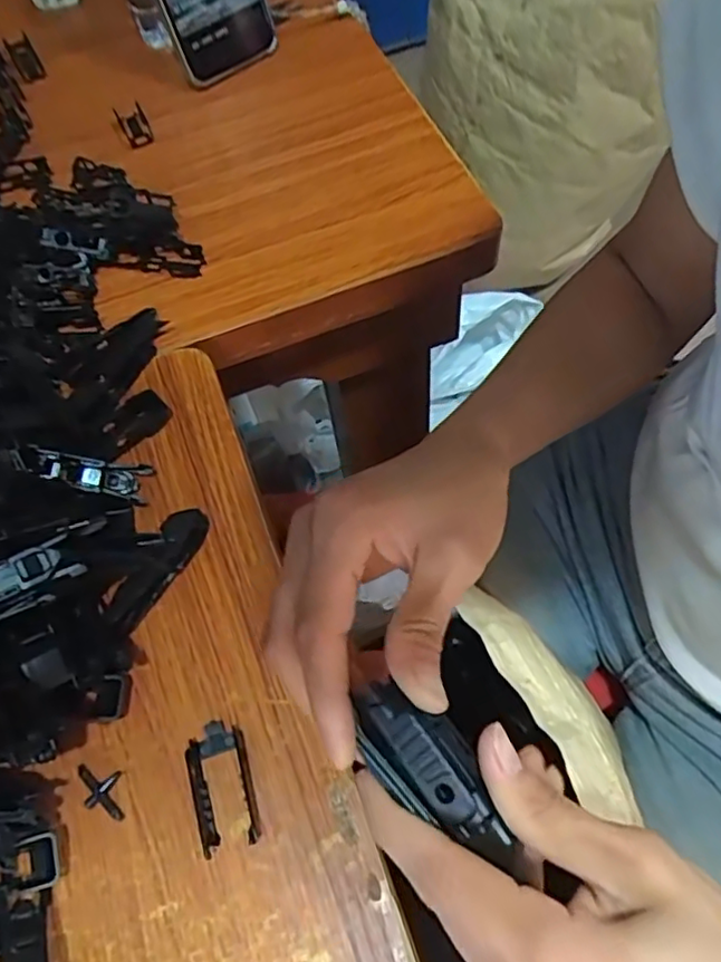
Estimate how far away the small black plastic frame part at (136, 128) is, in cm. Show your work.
Edge pixels: (135, 102), (151, 144)
Actual size ≈ 3.4 cm
Size in the image = sqrt((151 - 135)^2 + (144 - 102)^2) = 45 px
Focal length ≈ 670 px
Distance = focal length * actual size / size in the image = 670 * 3.4 / 45 = 50.6 cm
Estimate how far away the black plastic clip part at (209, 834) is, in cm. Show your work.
Edge pixels: (224, 723), (248, 843)
Actual size ≈ 5.1 cm
Size in the image = sqrt((248 - 224)^2 + (843 - 723)^2) = 122 px
Distance = focal length * actual size / size in the image = 670 * 5.1 / 122 = 28.0 cm
